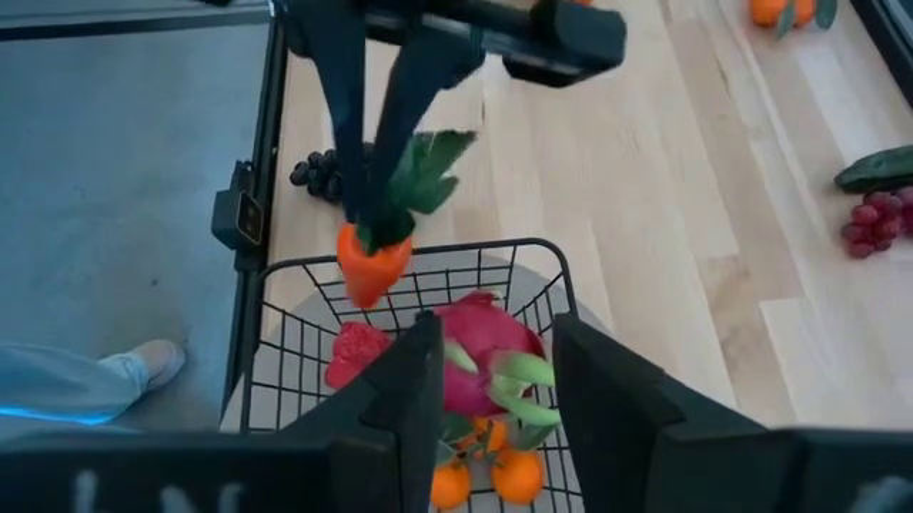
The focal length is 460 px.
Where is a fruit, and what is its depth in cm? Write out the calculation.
Location: (518, 475)
Edges: (490, 471), (542, 482)
Size in the image = √((542 - 490)² + (482 - 471)²) = 53 px
Real size ≈ 4.1 cm
Distance = focal length · real size / size in the image = 460 · 4.1 / 53 = 35.6 cm
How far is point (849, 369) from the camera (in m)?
0.41
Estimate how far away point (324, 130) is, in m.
0.53
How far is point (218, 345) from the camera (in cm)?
131.2
